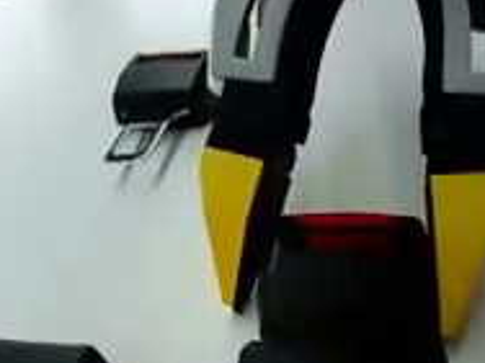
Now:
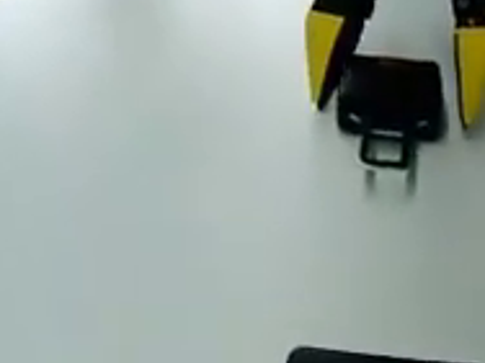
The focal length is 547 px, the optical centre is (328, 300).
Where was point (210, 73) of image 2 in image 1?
[38, 89]
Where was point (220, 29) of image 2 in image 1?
[67, 42]
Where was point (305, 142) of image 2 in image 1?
[87, 149]
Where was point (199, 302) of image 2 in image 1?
out of view
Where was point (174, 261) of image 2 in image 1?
out of view
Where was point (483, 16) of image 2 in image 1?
moved
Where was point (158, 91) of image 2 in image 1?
out of view
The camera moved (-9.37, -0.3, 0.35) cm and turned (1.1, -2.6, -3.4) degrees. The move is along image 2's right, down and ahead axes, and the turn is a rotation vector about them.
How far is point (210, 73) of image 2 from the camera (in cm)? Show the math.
Match in image 1: (38, 89)
Lens distortion: too large to triangulate
Estimated depth ~ 30.7 cm
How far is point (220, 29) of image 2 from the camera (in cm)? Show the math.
Match in image 1: (67, 42)
Lens distortion: too large to triangulate
Estimated depth ~ 36.4 cm
